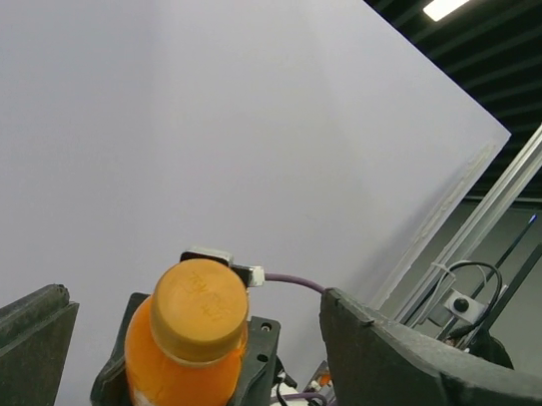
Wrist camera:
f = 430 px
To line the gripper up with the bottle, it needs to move 3 mm to the left.
